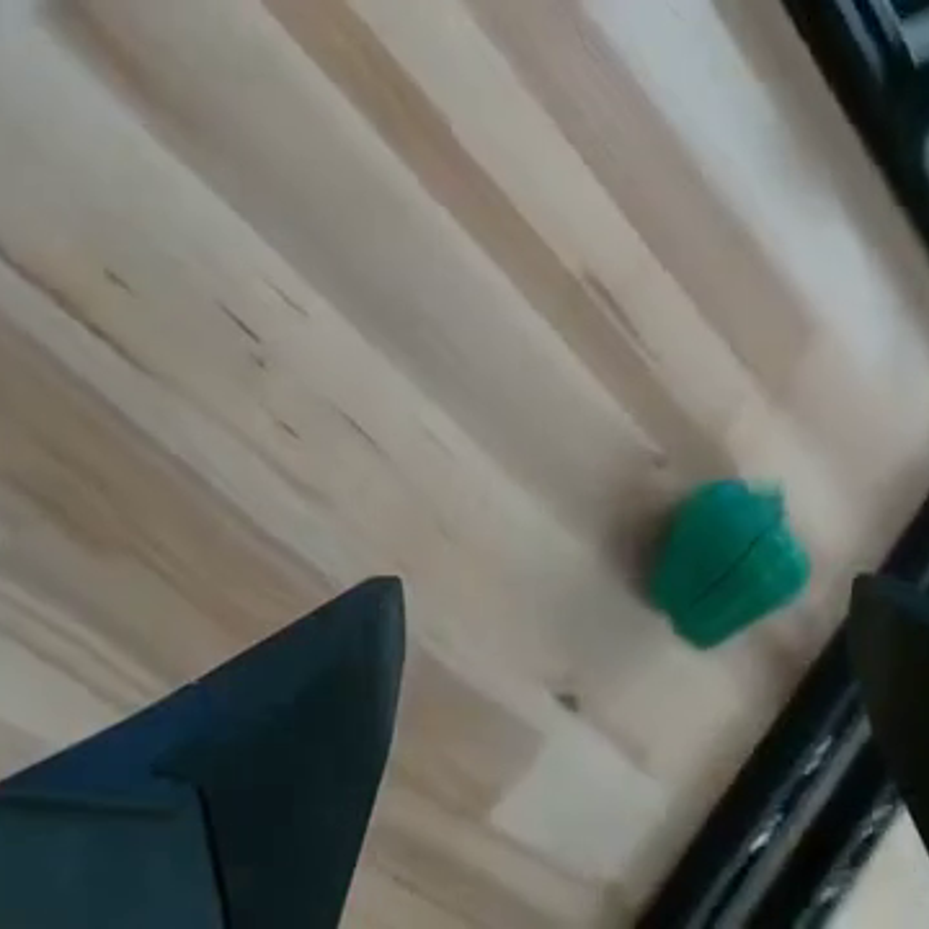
TCP lateral offset to the black frame rail at pixel column 785, row 839 (mm; positive means left): -80
remaining TCP advance to the black frame rail at pixel column 785, row 839 (mm): 165
Wrist-cam up/down from the gripper's centerline toward the black frame rail at pixel column 785, row 839: down
